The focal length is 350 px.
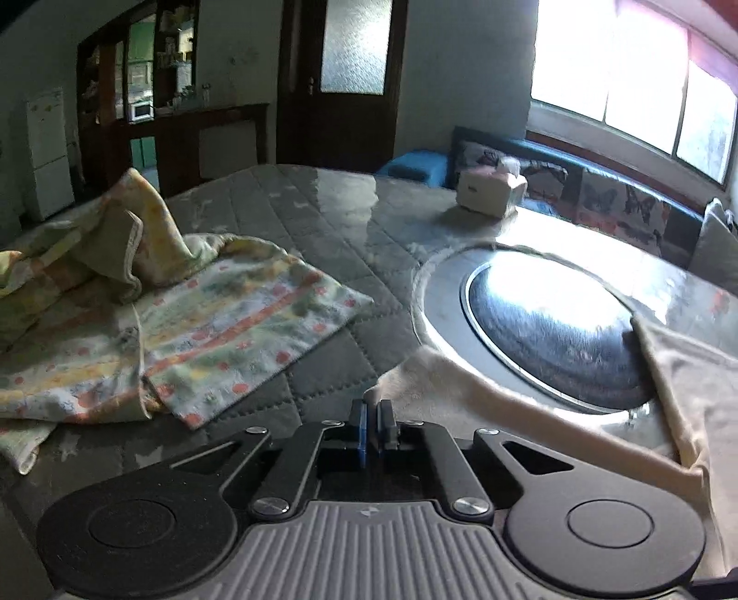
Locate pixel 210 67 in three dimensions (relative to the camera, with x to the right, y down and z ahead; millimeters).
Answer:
(-1248, -1989, 1853)

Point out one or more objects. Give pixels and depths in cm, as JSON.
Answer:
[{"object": "round inset cooktop", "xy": [553, 323], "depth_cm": 28.1}, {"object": "quilted grey bench", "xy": [313, 216], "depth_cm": 41.5}, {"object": "patterned cloth", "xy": [221, 333], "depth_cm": 22.3}]

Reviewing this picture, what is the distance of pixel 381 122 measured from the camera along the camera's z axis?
1966mm

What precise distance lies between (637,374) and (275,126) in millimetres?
2504

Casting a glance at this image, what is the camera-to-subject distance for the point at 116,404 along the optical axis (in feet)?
0.504

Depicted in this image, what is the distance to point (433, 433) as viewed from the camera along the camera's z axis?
0.100m

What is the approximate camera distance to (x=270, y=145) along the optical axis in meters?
2.142

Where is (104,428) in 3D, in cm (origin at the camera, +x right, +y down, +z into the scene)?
(-16.0, 6.2, 15.1)

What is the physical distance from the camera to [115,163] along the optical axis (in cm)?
267.9

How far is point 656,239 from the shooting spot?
1.399 meters

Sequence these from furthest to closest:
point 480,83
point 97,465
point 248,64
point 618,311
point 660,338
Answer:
point 248,64 > point 480,83 > point 618,311 > point 660,338 > point 97,465

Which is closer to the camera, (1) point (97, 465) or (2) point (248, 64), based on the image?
(1) point (97, 465)

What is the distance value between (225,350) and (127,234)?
0.118 m

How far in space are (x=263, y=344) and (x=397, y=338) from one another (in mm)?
92

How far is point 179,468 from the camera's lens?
7.1 centimetres

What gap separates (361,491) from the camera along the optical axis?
145 millimetres

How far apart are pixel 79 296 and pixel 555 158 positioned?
200.2cm

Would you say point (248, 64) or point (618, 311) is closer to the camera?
point (618, 311)
